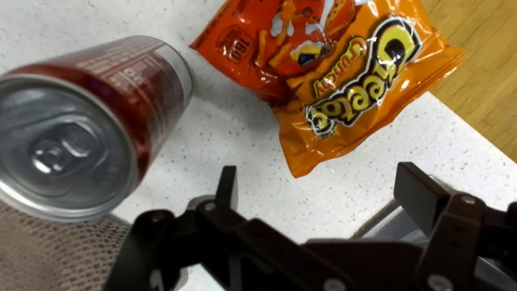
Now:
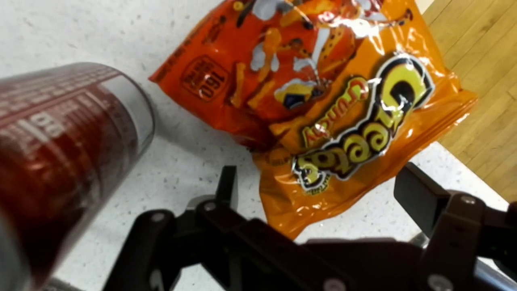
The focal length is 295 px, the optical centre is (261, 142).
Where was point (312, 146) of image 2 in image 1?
[321, 97]
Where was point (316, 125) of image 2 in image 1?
[325, 78]
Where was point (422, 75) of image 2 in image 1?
[411, 33]
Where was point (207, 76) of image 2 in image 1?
[235, 42]
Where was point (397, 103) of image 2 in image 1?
[391, 58]
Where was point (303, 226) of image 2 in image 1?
[315, 164]
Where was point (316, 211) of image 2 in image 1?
[326, 153]
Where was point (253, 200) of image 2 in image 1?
[273, 150]
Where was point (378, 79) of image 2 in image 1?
[374, 38]
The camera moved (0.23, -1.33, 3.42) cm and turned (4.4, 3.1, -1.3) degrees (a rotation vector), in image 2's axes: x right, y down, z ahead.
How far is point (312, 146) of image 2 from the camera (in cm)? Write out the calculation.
Match in image 1: (321, 97)
Lens distortion: small
Corrected for the turn = (321, 97) rotated by (-4.4, -3.1, 1.3) degrees = (305, 121)
Disparity in y = 121 - 146 = -25 px
Pixels from centre = 121 - 142 = -21 px
Depth = (focal length * move down - pixels from centre * move ahead) / disparity = (295 * (-1.33) - (-21) * 3.42) / (-25) = (-392.35 - (-71.82)) / (-25) = -320.53 / (-25) = 12.8 cm
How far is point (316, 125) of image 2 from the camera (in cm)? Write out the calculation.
Match in image 1: (325, 78)
Lens distortion: small
Corrected for the turn = (325, 78) rotated by (-4.4, -3.1, 1.3) degrees = (309, 103)
Disparity in y = 103 - 125 = -22 px
Pixels from centre = 103 - 142 = -39 px
Depth = (focal length * move down - pixels from centre * move ahead) / disparity = (295 * (-1.33) - (-39) * 3.42) / (-22) = (-392.35 - (-133.38)) / (-22) = -258.97 / (-22) = 11.8 cm
